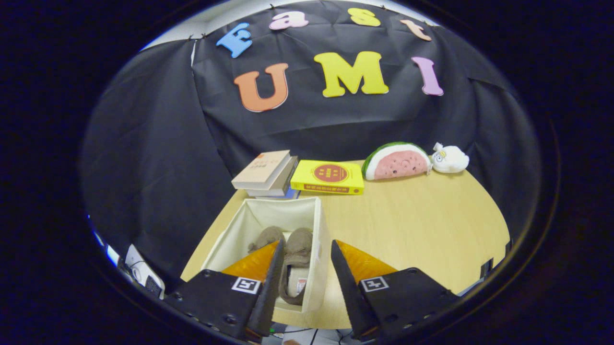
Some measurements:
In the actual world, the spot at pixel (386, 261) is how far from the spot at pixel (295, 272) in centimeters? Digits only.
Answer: 21.8
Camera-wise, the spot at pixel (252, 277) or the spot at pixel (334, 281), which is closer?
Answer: spot at pixel (252, 277)
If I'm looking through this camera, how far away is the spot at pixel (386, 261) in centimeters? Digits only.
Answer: 27.8
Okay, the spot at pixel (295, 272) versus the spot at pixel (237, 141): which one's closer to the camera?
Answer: spot at pixel (295, 272)
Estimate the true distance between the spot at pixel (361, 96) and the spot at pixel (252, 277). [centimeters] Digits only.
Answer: 88.0
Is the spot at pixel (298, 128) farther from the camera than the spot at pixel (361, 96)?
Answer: Yes.
